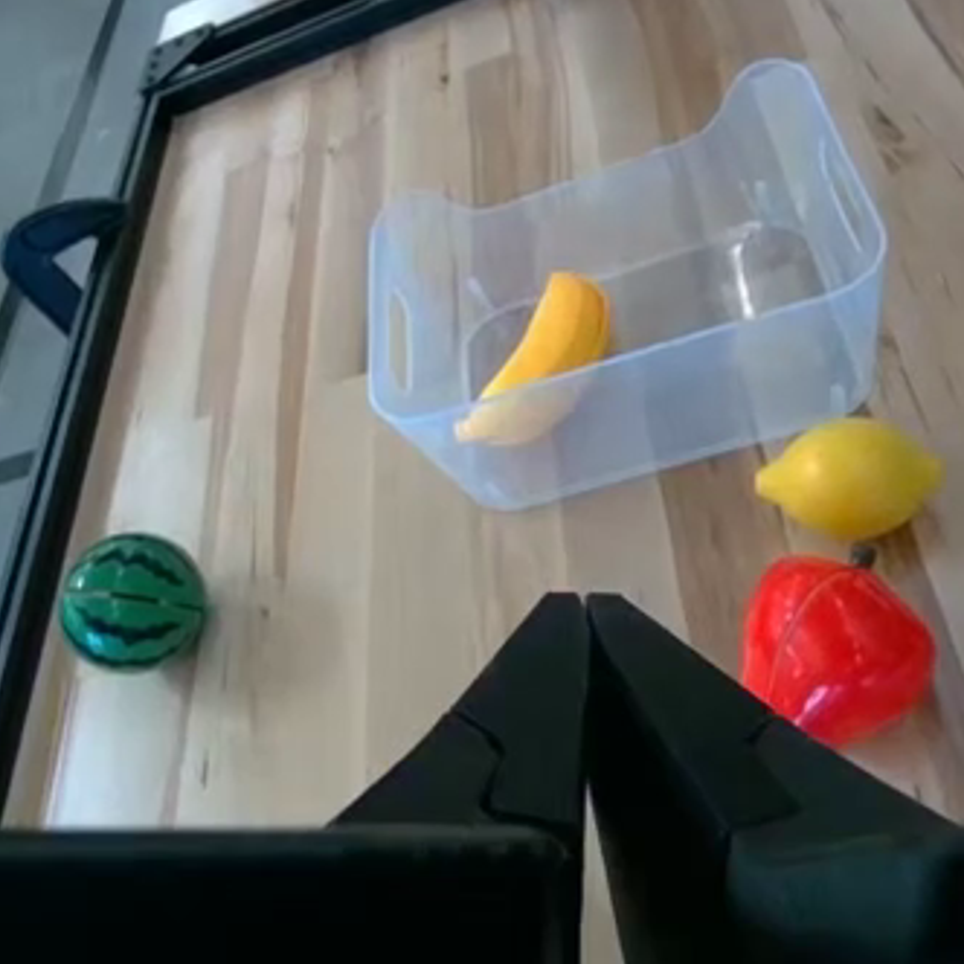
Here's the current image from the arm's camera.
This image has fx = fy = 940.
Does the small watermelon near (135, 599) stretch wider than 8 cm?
no
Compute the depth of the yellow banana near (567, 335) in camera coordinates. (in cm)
41.0 cm
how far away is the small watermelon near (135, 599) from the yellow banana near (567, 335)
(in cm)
21.8 cm
